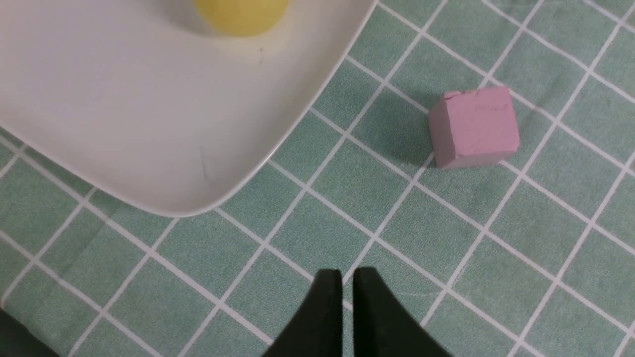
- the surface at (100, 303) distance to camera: 24.1 cm
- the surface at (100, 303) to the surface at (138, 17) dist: 16.6 cm
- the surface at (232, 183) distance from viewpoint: 23.5 cm
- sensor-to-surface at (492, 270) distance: 24.5 cm
